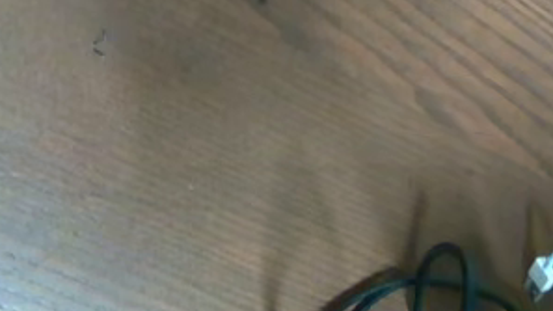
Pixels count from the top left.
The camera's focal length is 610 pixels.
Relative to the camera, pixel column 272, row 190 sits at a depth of 28.9 centimetres.
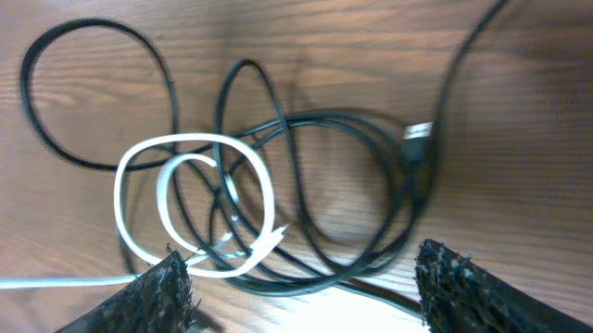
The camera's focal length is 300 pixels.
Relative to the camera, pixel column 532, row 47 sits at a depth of 17.0 centimetres.
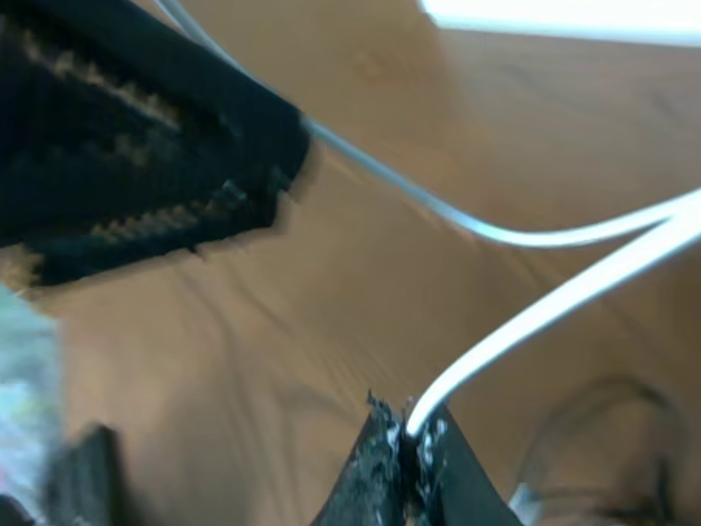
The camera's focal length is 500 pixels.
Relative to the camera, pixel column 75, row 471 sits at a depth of 49.4 centimetres.
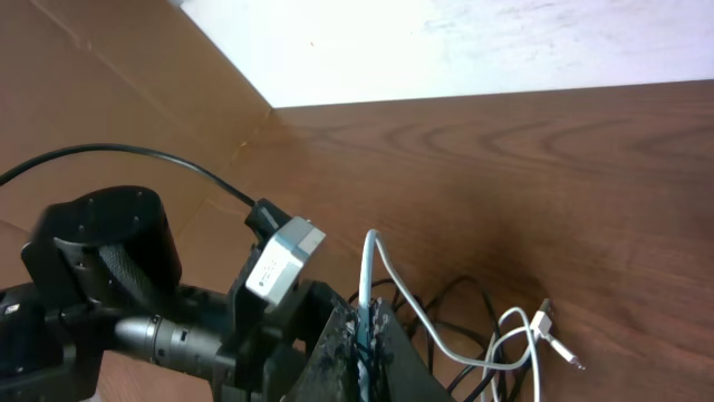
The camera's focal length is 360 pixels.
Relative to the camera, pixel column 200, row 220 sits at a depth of 92.9 centimetres.
